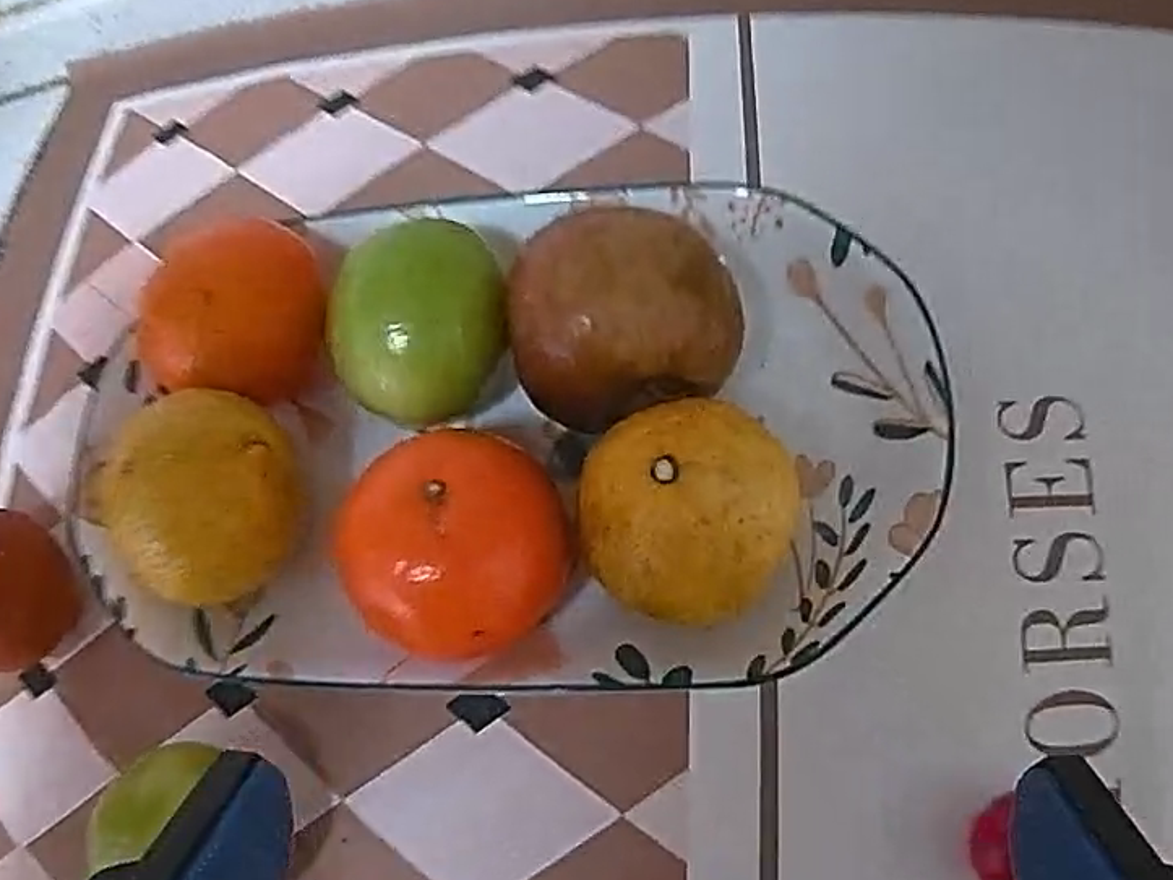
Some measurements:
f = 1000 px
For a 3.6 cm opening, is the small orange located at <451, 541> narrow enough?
no

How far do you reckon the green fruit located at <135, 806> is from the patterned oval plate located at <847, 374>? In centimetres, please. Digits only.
23.9

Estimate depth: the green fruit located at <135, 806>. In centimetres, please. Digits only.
23.5

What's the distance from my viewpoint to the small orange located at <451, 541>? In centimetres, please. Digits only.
24.4

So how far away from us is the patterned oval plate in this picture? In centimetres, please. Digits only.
29.6

